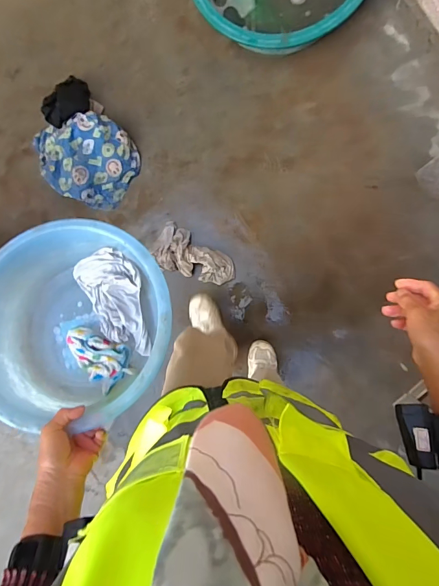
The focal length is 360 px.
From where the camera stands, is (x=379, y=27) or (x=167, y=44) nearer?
(x=379, y=27)

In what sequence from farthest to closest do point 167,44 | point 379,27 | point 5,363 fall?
point 167,44
point 379,27
point 5,363

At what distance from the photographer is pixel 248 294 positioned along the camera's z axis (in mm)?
1289

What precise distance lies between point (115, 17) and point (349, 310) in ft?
4.714

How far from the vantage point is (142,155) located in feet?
4.307

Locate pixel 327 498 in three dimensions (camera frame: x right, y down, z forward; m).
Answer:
(0.075, 0.142, 0.252)

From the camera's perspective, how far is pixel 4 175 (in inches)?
55.79

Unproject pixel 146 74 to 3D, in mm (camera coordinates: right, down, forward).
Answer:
(-273, -819, 1358)

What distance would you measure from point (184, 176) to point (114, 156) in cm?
25.5

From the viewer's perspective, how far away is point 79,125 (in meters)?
1.244

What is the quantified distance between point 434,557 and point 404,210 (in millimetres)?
1269

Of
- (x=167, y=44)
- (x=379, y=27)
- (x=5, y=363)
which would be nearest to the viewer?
(x=5, y=363)

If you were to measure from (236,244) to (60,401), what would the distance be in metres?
0.838

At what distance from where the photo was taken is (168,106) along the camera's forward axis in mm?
1318

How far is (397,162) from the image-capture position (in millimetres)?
1272

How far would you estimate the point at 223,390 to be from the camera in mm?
600

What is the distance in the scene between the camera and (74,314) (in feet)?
2.127

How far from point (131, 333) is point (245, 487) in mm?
446

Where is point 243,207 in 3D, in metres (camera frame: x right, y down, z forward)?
(0.086, -0.303, 1.277)

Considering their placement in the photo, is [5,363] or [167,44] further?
[167,44]

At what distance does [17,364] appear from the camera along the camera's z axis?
603mm

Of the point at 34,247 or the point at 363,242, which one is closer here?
the point at 34,247

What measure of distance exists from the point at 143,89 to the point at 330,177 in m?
0.769
